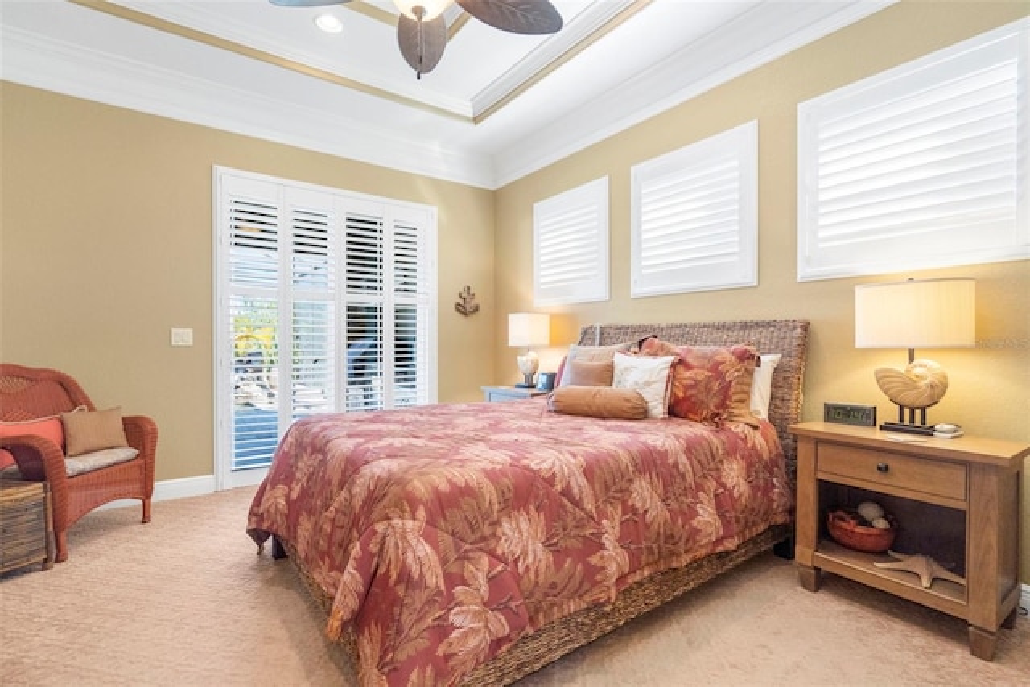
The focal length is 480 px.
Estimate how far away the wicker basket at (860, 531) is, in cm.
214.6
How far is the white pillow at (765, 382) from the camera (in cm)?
259.0
